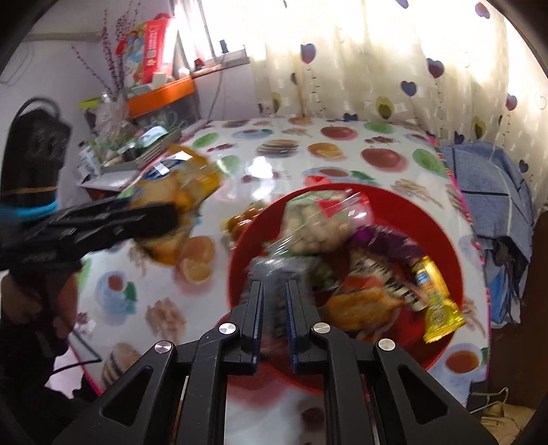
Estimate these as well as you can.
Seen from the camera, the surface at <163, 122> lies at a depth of 67.1 centimeters.
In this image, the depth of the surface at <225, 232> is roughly 28.4 centimeters.
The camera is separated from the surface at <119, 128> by 62.2 centimeters.
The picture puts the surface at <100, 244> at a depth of 8.5 centimeters.
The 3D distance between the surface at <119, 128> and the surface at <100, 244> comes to 88.3 centimeters.
